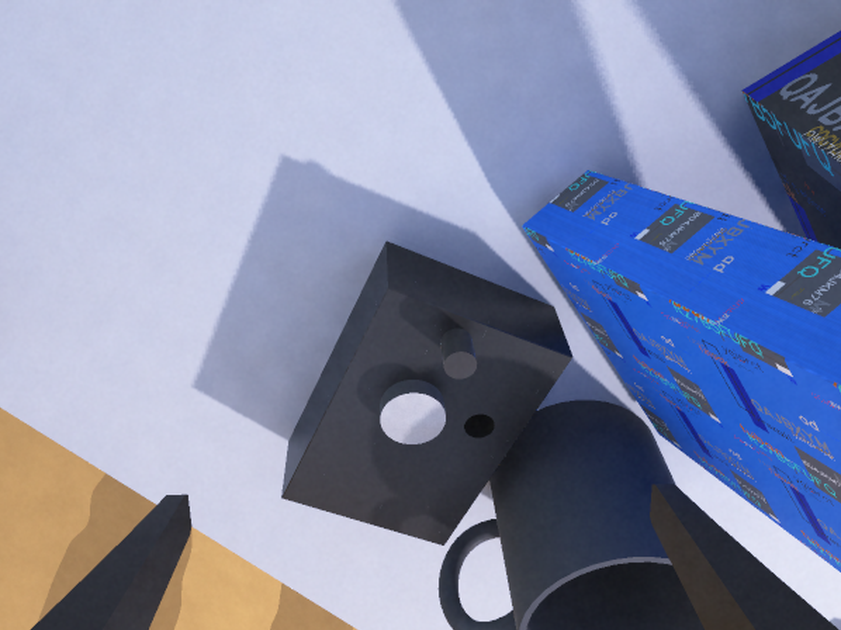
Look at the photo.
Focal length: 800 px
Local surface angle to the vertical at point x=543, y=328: 0 degrees
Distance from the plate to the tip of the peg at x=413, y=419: 0.010 meters
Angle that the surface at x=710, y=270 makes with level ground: 90 degrees
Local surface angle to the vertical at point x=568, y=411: 0 degrees
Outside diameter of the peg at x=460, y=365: 0.013 meters
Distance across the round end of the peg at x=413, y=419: 0.028 meters
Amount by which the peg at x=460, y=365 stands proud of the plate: 0.017 meters
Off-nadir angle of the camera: 32 degrees
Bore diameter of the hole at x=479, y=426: 0.014 meters
